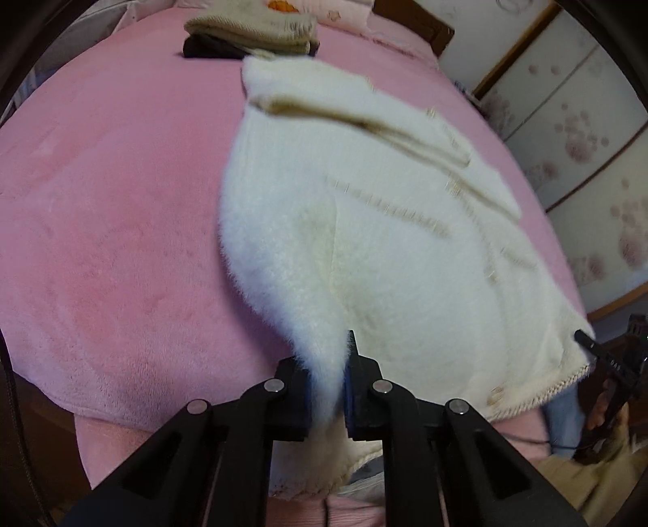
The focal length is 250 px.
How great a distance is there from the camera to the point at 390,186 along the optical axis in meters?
0.21

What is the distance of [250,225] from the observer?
13.1cm

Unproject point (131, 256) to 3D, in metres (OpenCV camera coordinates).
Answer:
(-0.120, -0.012, 0.124)

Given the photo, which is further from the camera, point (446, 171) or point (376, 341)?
point (446, 171)

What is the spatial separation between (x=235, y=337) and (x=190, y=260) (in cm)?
5.5

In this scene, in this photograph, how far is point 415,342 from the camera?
16.0 centimetres

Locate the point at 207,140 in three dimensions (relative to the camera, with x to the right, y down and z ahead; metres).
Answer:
(-0.098, -0.115, 0.175)

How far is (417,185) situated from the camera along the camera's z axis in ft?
0.78

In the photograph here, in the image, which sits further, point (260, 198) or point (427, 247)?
point (427, 247)

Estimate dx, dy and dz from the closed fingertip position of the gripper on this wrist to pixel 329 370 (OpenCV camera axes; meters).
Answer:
(0.003, 0.001, -0.042)

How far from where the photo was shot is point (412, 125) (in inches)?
12.73

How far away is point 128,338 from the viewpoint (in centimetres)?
10.4

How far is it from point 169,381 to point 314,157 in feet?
0.63

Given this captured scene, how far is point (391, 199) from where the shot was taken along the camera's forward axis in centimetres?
20.4

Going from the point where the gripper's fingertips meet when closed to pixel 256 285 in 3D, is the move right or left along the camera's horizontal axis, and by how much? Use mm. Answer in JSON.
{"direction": "left", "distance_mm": 32}

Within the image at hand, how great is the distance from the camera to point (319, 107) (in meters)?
0.23

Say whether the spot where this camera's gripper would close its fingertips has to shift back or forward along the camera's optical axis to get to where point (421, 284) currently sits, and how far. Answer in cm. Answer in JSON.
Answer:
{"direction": "forward", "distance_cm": 4.3}

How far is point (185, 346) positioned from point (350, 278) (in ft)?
0.34

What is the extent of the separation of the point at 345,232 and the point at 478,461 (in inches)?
5.59

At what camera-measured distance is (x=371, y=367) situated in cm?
8.9

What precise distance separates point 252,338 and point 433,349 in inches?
4.84

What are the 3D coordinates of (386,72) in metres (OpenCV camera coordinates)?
(0.188, -0.597, 0.542)

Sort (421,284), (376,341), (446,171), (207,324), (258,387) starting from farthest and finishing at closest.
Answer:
(446,171) > (421,284) > (376,341) > (207,324) > (258,387)

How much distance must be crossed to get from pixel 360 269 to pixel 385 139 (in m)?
0.20

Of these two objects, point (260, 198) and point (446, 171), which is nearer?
point (260, 198)

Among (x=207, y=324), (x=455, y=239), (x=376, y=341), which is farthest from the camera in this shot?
(x=455, y=239)

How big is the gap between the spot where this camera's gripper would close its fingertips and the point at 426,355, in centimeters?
8.1
